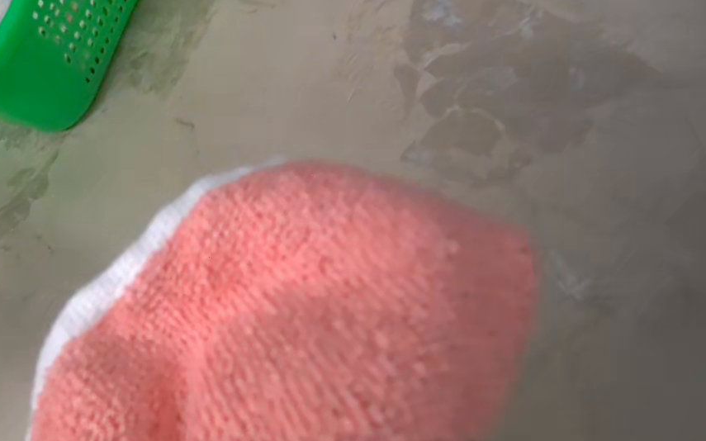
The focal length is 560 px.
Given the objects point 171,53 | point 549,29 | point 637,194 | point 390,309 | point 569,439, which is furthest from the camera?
point 171,53

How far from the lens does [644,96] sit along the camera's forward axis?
10.32 inches

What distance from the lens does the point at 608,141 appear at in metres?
0.26

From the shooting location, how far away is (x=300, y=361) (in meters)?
0.07

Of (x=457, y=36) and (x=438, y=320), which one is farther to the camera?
(x=457, y=36)

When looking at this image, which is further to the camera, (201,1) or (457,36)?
(201,1)

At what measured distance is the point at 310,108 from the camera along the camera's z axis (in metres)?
0.31

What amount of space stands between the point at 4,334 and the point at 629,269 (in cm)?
33.1

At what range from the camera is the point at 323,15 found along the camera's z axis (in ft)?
1.08

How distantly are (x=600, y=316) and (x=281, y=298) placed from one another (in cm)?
18.5

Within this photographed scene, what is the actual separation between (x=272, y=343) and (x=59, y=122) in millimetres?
342

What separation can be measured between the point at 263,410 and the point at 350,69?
26.1cm

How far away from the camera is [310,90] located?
1.022 ft

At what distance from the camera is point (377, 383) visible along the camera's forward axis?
6.8 cm

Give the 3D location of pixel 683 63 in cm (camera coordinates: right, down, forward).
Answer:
(11.5, -5.2, 26.3)

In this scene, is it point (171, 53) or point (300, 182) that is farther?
point (171, 53)

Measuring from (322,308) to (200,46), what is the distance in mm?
311

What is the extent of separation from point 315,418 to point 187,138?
287 millimetres

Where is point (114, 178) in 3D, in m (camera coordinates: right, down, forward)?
(-0.150, -0.027, 0.334)

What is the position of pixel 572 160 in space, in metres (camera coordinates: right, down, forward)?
(0.080, -0.020, 0.259)

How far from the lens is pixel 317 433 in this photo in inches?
2.46

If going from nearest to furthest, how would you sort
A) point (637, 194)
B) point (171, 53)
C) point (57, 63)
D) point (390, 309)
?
point (390, 309) → point (637, 194) → point (57, 63) → point (171, 53)

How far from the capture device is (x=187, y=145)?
0.33 meters
